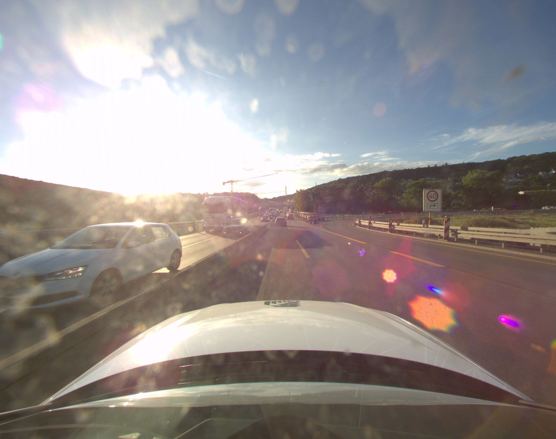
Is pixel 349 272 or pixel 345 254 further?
pixel 345 254

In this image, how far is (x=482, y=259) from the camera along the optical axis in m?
7.67

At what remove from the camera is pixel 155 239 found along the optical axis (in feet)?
18.2

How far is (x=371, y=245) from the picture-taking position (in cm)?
1153

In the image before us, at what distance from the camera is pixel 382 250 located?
32.1 ft

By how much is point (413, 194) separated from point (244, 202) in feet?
83.6

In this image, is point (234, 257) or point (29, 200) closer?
point (234, 257)

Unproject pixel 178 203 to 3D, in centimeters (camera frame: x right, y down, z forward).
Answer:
(-2157, -338, 4764)

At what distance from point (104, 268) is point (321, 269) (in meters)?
5.15

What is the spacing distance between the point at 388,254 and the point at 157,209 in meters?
35.3

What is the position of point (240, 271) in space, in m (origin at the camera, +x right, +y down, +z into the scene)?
(-1.08, 1.48, 6.39)

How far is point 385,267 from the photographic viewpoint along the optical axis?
21.3 feet

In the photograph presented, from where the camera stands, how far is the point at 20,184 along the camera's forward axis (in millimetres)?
17698

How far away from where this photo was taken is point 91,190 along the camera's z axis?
85.0 ft

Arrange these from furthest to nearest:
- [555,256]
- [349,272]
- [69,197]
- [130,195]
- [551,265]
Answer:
1. [130,195]
2. [69,197]
3. [555,256]
4. [551,265]
5. [349,272]

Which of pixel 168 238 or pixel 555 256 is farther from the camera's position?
pixel 555 256

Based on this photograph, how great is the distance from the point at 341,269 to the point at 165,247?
5.00 meters

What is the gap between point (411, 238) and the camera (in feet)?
48.5

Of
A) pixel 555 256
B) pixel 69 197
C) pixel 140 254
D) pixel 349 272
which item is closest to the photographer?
pixel 140 254

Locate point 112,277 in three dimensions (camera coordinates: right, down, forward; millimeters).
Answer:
(-3292, 1142, 4406)

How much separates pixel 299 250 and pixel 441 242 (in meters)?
8.80

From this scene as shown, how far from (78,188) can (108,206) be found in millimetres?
3457

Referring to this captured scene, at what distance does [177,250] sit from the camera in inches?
264
